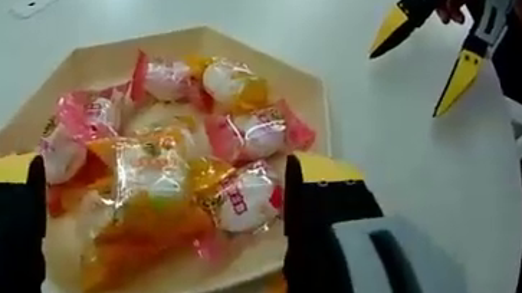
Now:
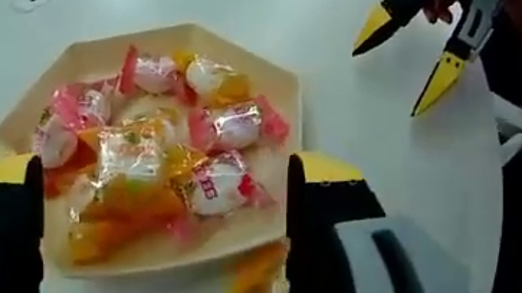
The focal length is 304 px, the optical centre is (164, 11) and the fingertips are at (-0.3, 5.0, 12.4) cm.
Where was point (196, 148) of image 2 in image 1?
[219, 158]
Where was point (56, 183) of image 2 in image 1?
[62, 199]
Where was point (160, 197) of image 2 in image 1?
[186, 214]
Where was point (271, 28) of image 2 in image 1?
[271, 33]
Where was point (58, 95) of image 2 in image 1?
[63, 103]
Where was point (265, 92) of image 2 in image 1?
[285, 97]
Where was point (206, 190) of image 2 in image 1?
[235, 204]
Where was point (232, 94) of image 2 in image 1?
[253, 99]
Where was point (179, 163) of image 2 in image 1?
[203, 175]
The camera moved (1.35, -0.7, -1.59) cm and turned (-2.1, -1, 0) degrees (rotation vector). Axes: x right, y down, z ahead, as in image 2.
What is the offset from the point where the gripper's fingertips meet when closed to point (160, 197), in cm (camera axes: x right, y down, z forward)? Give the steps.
Same point in image 1: (186, 214)
Lens distortion: too large to triangulate
Estimated depth ≈ 13.0 cm
Right of the camera ≈ -0.2 cm
Down from the camera ≈ 9.2 cm
From the fingertips = (right, down, depth) − fingertips = (-0.2, 9.2, 13.0) − (-0.3, 5.0, 12.4) = (0.1, 4.2, 0.6) cm
If I closed now, would that point be between the fingertips? no
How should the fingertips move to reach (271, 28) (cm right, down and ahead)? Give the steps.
Same point in image 1: (271, 33)
Lens distortion: too large to triangulate
Estimated depth ≈ 31.1 cm
Right of the camera ≈ 11.4 cm
Down from the camera ≈ 1.8 cm
From the fingertips = (right, down, depth) − fingertips = (11.4, 1.8, 31.1) − (-0.3, 5.0, 12.4) = (11.7, -3.2, 18.7) cm
If I closed now, would that point be between the fingertips? no
